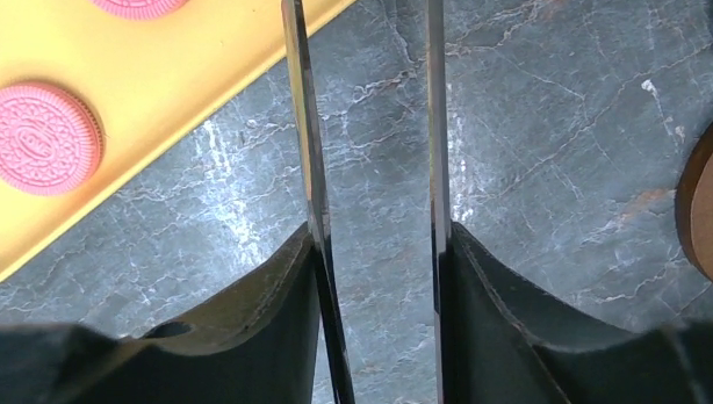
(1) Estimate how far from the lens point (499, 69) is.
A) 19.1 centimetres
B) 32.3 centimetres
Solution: A
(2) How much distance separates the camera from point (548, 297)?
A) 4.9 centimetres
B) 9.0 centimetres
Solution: B
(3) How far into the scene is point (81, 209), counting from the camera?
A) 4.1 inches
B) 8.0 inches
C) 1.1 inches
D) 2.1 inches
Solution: B
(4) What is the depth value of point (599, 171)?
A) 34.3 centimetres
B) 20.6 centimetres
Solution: B
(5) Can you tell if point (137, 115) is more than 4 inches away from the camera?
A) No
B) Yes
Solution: B
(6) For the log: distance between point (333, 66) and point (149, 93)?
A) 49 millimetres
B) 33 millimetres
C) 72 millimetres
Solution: C
